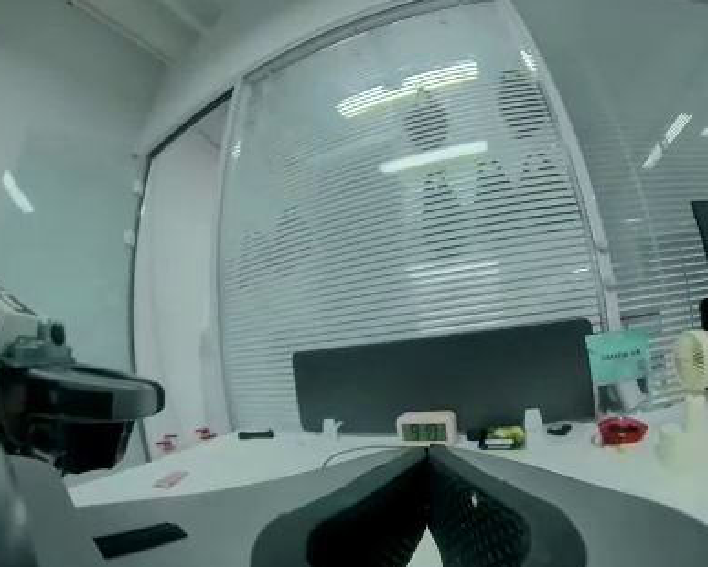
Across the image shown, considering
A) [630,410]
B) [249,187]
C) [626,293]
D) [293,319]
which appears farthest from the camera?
[249,187]

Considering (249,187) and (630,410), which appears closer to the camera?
(630,410)

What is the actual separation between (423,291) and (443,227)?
0.191m

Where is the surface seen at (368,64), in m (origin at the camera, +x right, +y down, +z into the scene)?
(0.016, -0.900, 1.007)

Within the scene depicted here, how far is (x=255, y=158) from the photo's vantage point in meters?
1.177

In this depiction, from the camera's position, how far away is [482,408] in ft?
1.814

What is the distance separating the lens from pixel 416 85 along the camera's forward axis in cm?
88.4

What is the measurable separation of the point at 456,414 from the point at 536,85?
103.7 centimetres

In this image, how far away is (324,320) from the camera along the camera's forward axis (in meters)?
0.869

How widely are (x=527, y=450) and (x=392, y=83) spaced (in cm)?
122.7

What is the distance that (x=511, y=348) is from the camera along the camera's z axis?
0.544 m

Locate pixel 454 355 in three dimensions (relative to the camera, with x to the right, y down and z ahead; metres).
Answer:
(0.234, 0.171, 0.604)

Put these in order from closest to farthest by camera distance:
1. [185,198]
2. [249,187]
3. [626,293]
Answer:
[626,293]
[249,187]
[185,198]

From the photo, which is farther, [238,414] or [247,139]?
[247,139]

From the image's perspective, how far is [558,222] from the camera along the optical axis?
1.934ft

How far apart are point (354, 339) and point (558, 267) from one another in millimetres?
605

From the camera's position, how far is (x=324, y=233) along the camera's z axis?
3.041 feet

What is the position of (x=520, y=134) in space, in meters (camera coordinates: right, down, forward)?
(0.467, -0.463, 0.678)

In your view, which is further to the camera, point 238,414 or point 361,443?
point 238,414

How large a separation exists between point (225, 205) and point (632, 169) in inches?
57.61

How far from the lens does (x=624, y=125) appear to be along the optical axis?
51.3 cm

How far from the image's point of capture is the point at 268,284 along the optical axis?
39.57 inches

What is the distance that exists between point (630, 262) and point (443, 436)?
637 mm
